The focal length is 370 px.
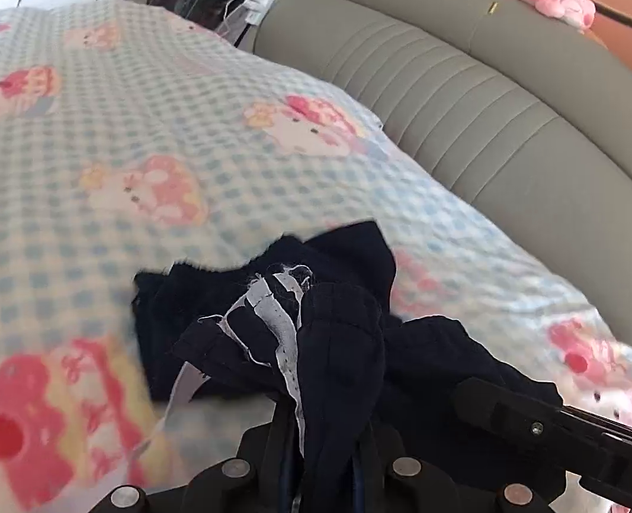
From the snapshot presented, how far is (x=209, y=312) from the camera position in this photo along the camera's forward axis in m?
0.259

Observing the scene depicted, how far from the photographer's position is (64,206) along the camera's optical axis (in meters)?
0.289

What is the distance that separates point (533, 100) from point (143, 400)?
2.538 ft

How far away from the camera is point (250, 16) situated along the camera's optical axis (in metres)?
1.087

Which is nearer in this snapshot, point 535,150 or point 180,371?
point 180,371

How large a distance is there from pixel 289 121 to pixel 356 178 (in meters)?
0.148

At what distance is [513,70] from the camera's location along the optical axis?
0.613 m

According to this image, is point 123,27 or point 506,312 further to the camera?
point 123,27

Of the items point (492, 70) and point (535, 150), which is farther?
point (492, 70)

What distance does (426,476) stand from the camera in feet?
0.230

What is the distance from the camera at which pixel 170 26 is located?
719mm

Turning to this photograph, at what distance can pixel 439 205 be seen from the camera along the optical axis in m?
0.511

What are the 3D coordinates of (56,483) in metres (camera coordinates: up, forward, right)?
(-0.119, 0.134, -0.146)

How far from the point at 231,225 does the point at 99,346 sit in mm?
198

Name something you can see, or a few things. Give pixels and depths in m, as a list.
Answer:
- grey padded headboard [533,112]: 0.569 m
- blue-and-white checked blanket [30,219]: 0.256 m

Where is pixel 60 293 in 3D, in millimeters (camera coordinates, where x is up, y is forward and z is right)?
(-21, 226, -193)

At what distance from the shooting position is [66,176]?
32.1 cm

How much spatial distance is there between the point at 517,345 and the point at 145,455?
32.2 cm
